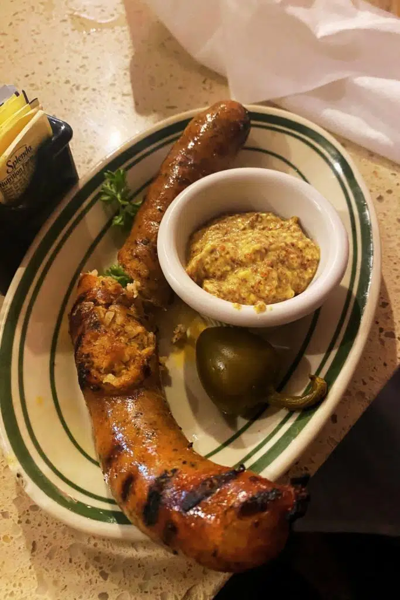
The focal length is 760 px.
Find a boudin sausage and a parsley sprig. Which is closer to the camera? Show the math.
Boudin sausage: at (138, 396), depth ≈ 30.1 cm
Parsley sprig: at (119, 197), depth ≈ 37.3 cm
Comparison: 30.1 < 37.3
Closer to the camera: boudin sausage
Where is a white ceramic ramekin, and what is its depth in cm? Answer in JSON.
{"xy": [256, 200], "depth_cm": 35.1}
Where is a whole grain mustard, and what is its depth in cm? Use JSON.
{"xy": [252, 258], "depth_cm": 31.8}
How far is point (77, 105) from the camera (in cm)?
44.8
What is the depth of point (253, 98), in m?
0.415
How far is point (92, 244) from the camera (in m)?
0.373
